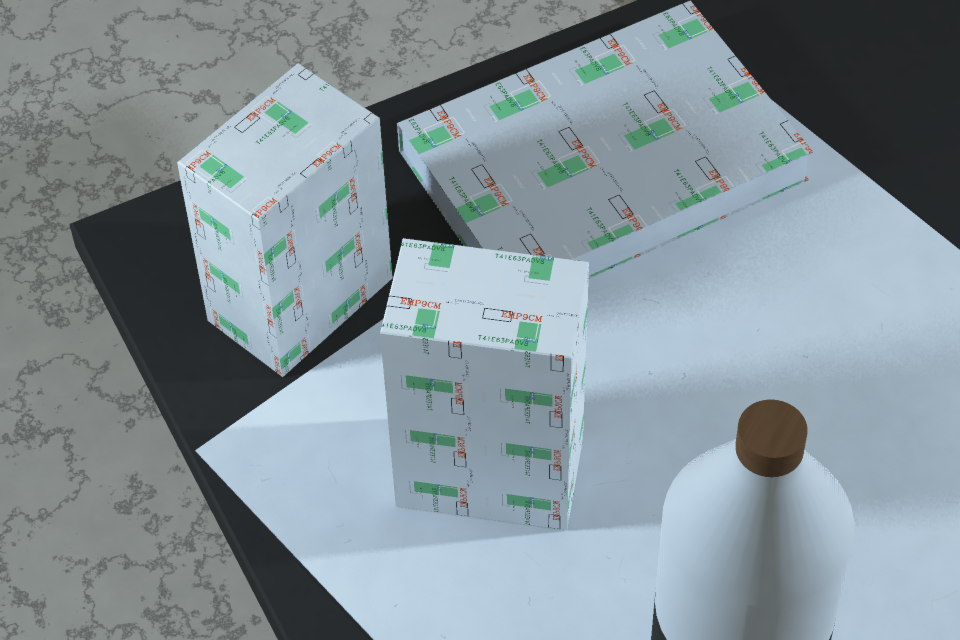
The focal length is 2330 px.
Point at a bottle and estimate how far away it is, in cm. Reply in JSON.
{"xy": [753, 538], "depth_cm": 102.9}
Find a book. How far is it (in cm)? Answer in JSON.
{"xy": [607, 146], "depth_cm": 146.5}
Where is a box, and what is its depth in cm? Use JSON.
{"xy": [289, 217], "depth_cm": 130.2}
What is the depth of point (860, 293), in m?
1.430
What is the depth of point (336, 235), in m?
1.357
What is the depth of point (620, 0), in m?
2.863
